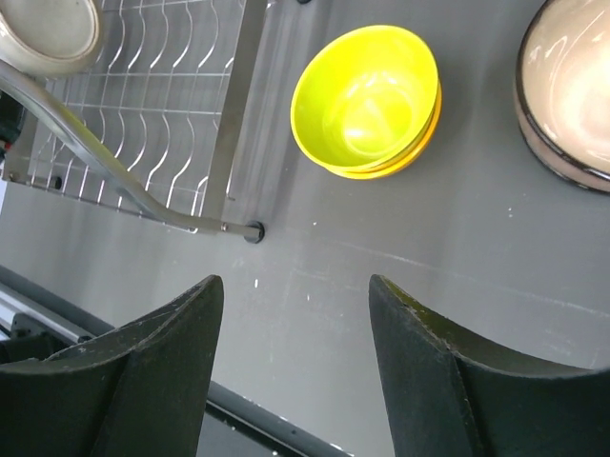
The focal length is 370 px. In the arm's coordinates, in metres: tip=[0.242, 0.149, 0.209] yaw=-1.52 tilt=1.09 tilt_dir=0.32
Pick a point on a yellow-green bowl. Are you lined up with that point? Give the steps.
Yellow-green bowl: at (365, 94)
Going straight down, the gripper lands at: (401, 286)
Error right in the image ≈ -0.017 m
Error up in the image ≈ 0.163 m
Image right, in the arm's axes = (cos(yaw), sin(yaw)) = (cos(-1.52), sin(-1.52)) = (0.051, -0.999)
Image up, in the arm's axes = (-sin(yaw), cos(yaw)) = (0.999, 0.051)
Move = error right * image right + error up * image up = -0.017 * (0.051, -0.999) + 0.163 * (0.999, 0.051) = (0.162, 0.025) m
Goal = tip + move = (0.242, 0.149) + (0.162, 0.025) = (0.404, 0.174) m
Length of the move = sqrt(0.162^2 + 0.025^2) = 0.164 m
Lined up (within 0.02 m)? 0.164 >= 0.02, so no
